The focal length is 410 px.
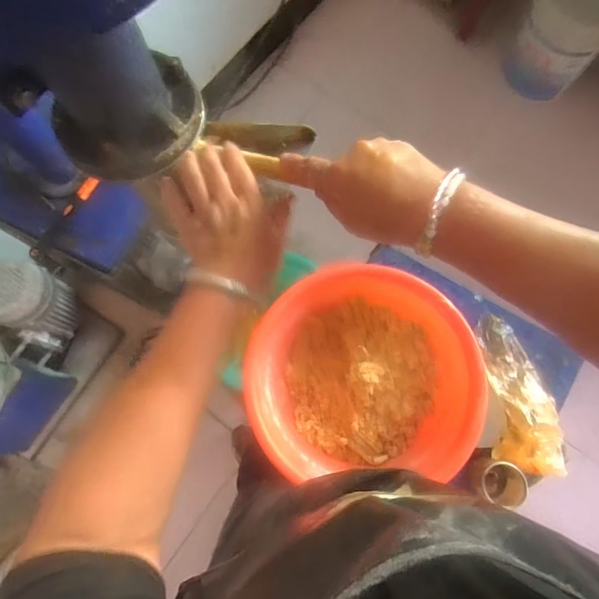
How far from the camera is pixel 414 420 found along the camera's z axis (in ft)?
2.86

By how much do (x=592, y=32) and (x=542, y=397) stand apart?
62.00 inches

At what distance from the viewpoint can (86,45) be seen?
32.1 cm

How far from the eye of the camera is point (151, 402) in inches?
11.91

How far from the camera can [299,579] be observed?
0.22m

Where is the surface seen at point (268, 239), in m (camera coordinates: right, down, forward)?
(-0.028, -0.053, 0.364)

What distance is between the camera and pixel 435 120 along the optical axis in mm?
2135

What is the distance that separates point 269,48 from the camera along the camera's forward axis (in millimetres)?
1705

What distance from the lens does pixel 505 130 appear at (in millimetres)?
2029

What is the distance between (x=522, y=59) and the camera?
1.69m

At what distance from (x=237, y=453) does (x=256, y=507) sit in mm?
866

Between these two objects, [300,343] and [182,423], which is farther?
[300,343]

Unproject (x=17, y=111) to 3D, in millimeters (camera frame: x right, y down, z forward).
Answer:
(-231, -154, 335)

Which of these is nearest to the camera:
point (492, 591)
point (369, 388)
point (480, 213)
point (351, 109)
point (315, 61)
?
point (492, 591)

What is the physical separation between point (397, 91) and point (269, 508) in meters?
2.15

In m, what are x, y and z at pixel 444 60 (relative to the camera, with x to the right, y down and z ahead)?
(0.697, -1.148, 1.967)

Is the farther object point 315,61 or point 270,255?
point 315,61

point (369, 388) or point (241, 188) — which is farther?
point (369, 388)

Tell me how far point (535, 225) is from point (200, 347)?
0.26 metres

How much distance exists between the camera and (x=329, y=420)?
2.900 feet

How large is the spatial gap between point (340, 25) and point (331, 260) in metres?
1.16

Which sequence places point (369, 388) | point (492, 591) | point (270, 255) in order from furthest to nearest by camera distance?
point (369, 388) → point (270, 255) → point (492, 591)

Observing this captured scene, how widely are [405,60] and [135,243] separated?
5.950ft
